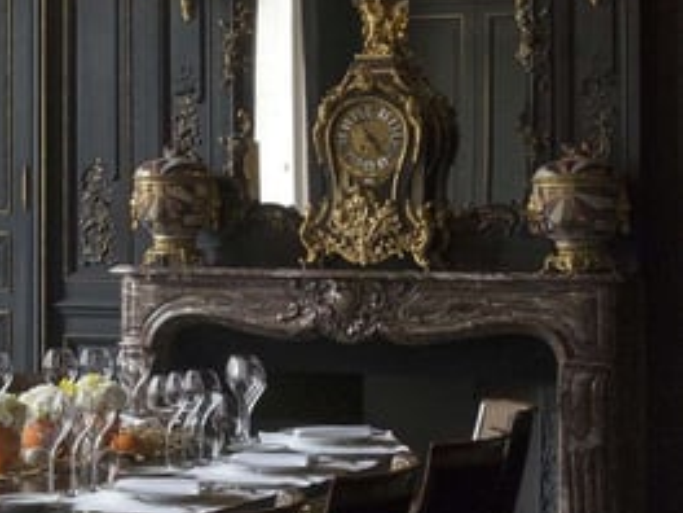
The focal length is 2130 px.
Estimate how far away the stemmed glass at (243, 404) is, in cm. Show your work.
Edge pixels: (245, 355), (245, 443)
True size ≈ 24.4 cm
Size in pixels = 443 − 355 = 88 px
Distance = focal length × true size / size in pixels = 2130 × 24.4 / 88 = 590.6 cm
